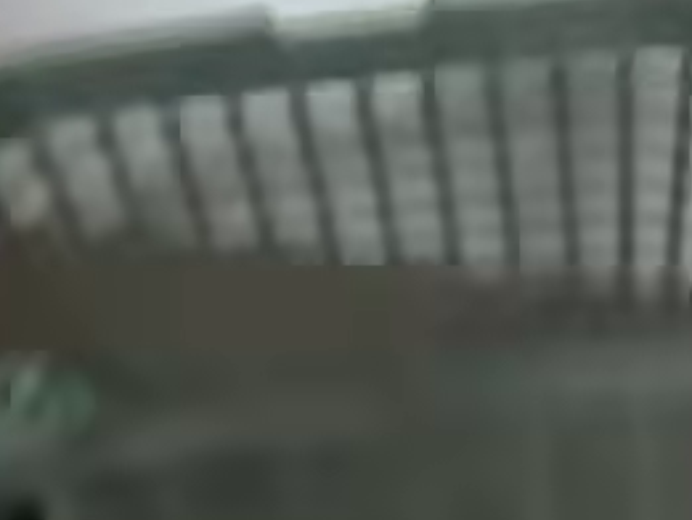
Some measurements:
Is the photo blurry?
Yes, it is blurry.
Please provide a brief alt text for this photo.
Blurred view of pale slats separated by dark lines
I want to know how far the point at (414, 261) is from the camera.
539 millimeters
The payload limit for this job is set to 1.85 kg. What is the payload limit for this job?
The payload limit for this job is 1.85 kg.
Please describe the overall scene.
The photo is dim and heavily blurred, with a row of pale grey strips separated by dark lines across the upper part beneath a dark greenish band. Below the strips lies a murky area of brown and grey, with a small pale green patch at the left edge. The individual objects cannot be identified with confidence.
